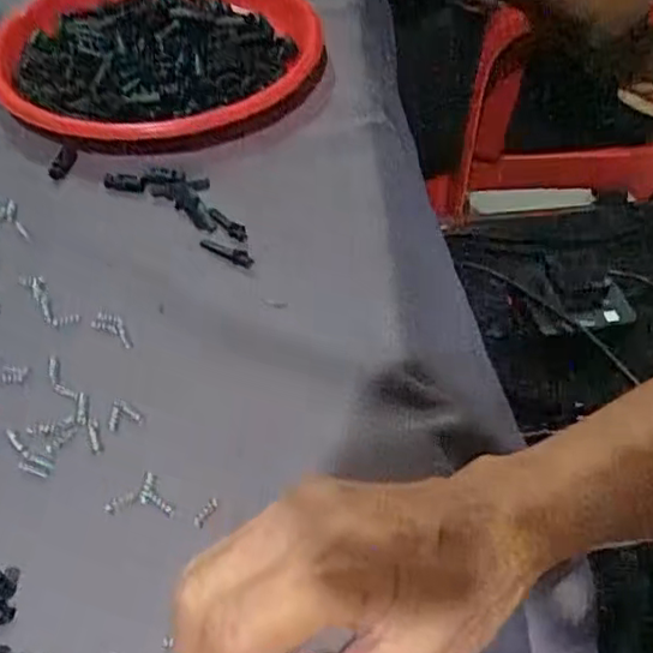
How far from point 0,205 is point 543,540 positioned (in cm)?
36.0

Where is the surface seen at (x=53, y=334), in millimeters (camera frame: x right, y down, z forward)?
(-138, 4, 386)

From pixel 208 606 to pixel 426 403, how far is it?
0.566 feet

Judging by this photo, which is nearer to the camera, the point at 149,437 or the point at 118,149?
the point at 149,437

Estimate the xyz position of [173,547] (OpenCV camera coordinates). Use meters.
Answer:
(-0.062, 0.090, 0.308)

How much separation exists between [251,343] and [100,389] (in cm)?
7.6

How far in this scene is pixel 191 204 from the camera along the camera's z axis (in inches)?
17.66

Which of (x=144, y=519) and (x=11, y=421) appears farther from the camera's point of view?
(x=11, y=421)

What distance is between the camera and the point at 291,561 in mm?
208

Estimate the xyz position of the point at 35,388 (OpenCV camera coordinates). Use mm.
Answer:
(-139, 30, 364)

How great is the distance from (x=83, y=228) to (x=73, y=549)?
19.8cm

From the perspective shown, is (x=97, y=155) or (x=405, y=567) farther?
(x=97, y=155)

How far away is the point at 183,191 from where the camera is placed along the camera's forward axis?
457 millimetres

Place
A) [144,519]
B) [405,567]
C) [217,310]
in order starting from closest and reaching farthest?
1. [405,567]
2. [144,519]
3. [217,310]

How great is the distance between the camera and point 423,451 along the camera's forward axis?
0.332 m

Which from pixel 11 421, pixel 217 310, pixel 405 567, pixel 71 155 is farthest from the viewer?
pixel 71 155

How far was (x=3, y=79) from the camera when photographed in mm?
502

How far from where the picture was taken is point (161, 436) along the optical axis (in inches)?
13.72

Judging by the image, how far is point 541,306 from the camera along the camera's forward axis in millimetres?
550

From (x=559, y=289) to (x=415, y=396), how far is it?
24.9 centimetres

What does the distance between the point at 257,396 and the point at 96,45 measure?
28.4cm

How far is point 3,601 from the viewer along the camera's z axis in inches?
11.55

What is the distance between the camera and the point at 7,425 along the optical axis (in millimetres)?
351
